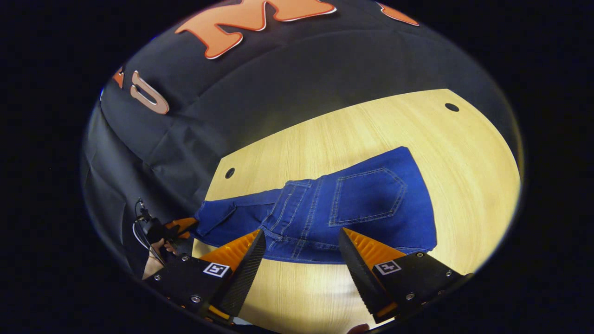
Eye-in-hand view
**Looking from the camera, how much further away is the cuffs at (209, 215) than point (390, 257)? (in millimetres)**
350

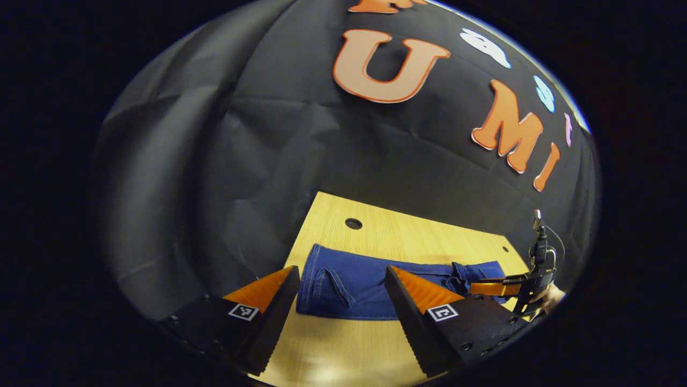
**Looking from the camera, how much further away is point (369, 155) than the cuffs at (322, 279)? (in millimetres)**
266

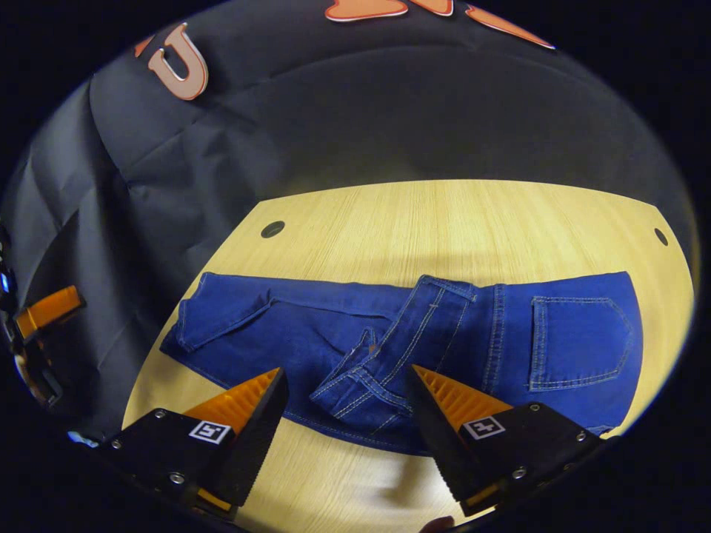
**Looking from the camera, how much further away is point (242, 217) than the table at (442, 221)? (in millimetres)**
270

